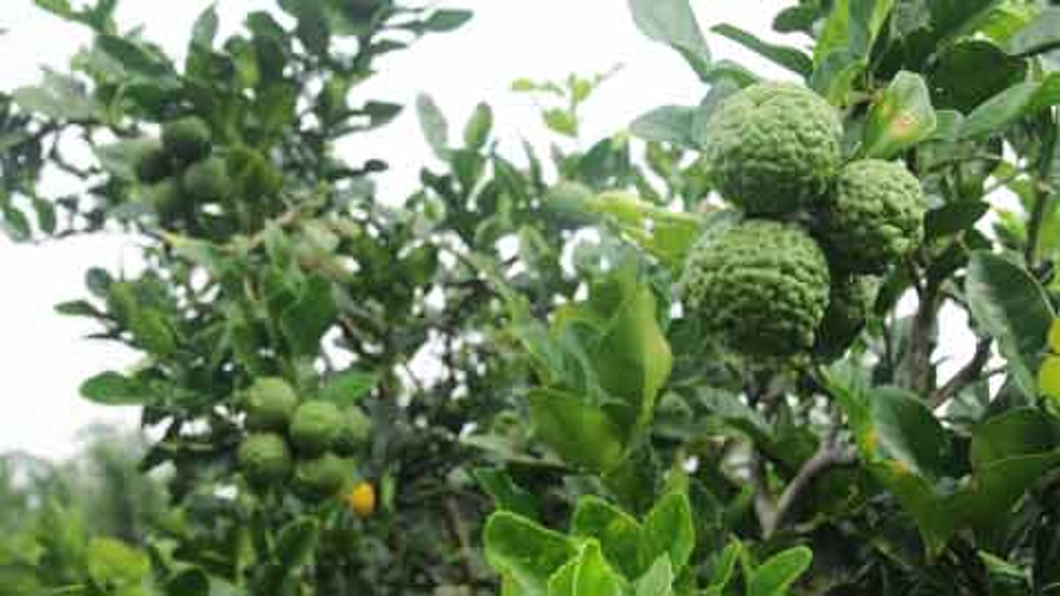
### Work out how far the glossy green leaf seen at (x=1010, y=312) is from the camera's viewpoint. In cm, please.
I'd estimate 82.6 centimetres.

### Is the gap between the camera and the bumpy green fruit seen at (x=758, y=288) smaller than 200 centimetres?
Yep

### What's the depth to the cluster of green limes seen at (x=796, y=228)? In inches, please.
Close to 32.5 inches.

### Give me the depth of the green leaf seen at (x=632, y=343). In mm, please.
It's about 840 millimetres away.

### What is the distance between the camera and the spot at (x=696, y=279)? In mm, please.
Estimated at 825 millimetres.

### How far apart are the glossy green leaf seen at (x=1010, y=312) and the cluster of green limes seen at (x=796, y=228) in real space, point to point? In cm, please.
I get 8.9 centimetres.

